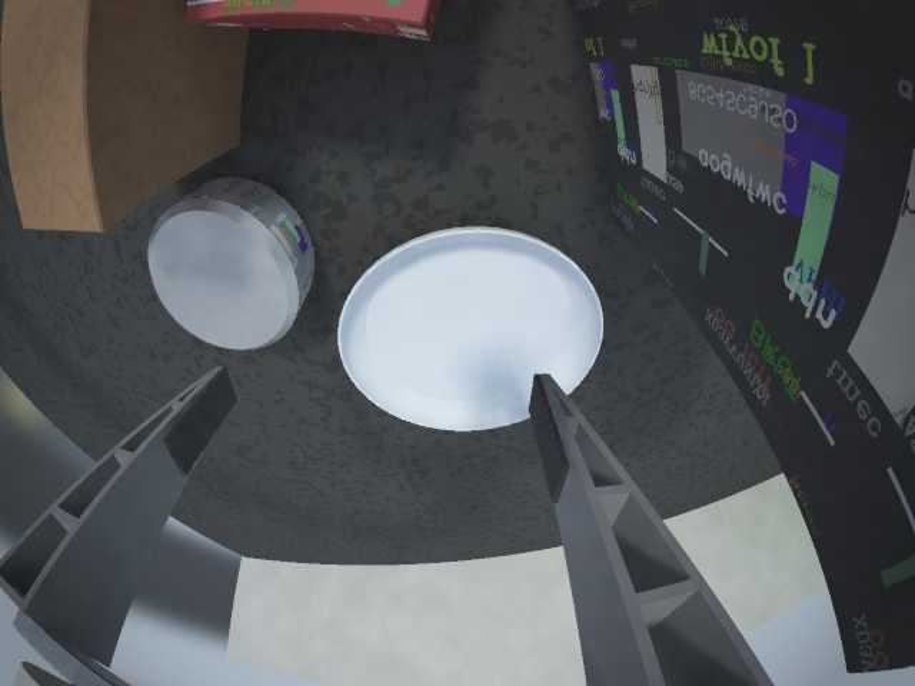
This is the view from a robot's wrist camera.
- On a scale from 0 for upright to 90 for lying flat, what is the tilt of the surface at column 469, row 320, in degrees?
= 90
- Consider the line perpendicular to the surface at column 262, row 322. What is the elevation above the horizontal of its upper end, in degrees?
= 90
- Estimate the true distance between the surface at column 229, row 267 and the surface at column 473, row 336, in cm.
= 13.2
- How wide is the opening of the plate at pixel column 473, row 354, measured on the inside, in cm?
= 14.1
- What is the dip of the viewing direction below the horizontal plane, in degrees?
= 48
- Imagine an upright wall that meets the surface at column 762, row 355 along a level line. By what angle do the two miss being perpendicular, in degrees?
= 90
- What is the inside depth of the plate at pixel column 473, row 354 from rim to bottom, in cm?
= 1.5
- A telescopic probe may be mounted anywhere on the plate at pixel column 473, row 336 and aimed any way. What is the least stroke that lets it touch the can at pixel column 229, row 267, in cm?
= 2.0
